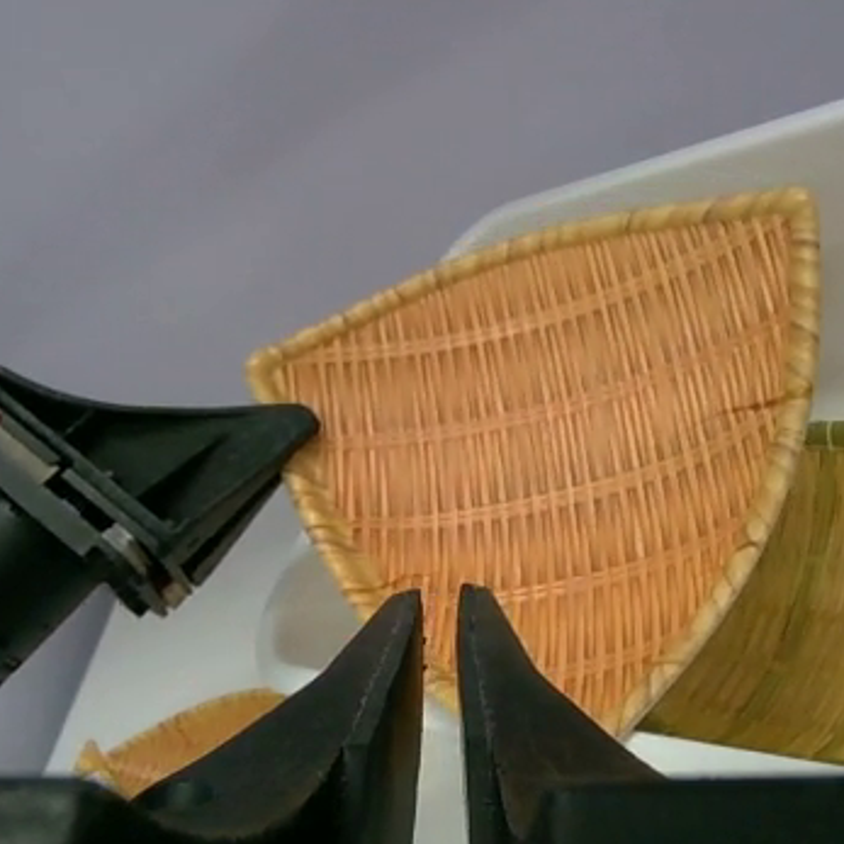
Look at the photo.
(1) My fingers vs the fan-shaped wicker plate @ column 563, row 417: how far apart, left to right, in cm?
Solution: right: 4.1 centimetres
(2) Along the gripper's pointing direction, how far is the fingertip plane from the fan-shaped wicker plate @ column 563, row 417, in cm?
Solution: approx. 18.1 centimetres
